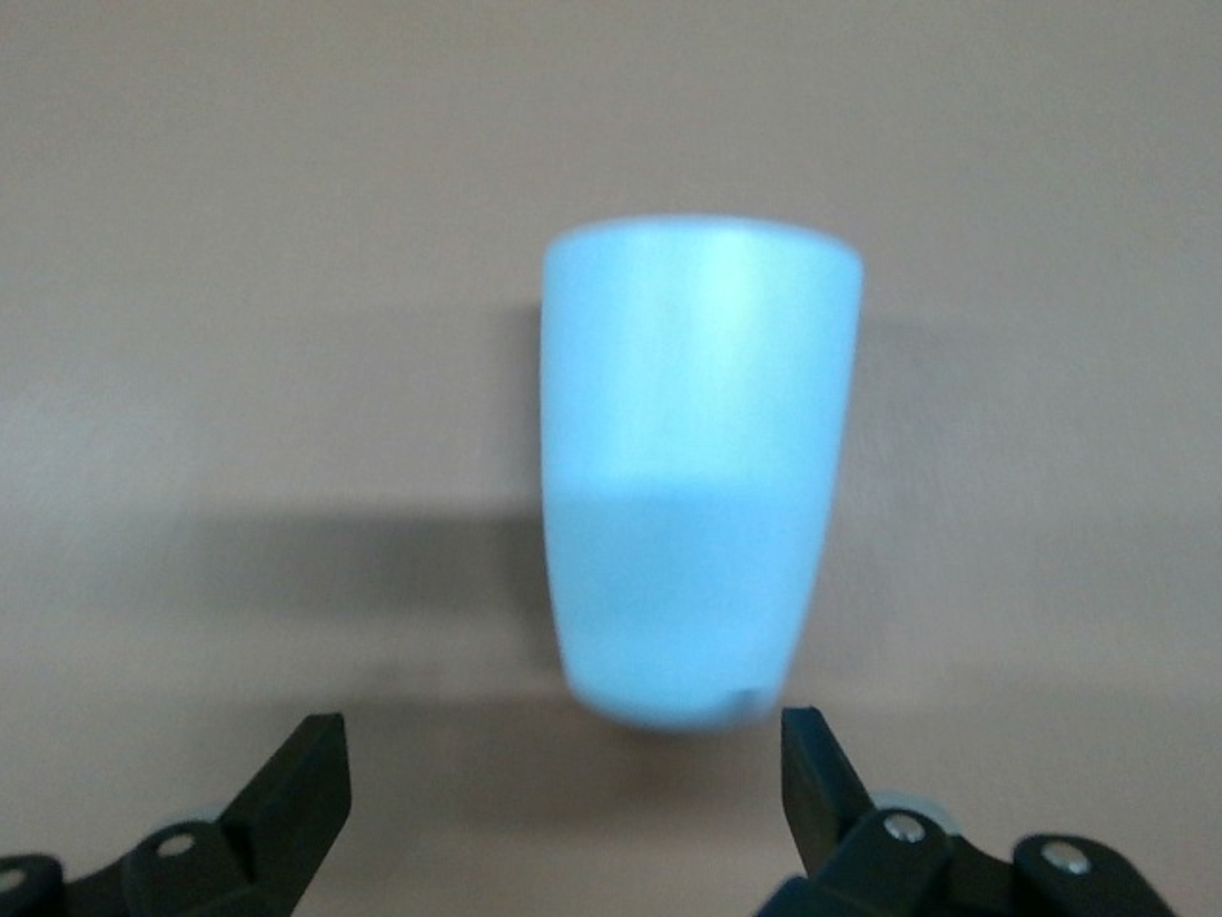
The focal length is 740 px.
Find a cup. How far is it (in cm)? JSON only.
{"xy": [697, 469], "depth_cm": 14.3}
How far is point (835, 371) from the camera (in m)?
0.154
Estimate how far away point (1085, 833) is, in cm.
20.5
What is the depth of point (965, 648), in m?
0.210
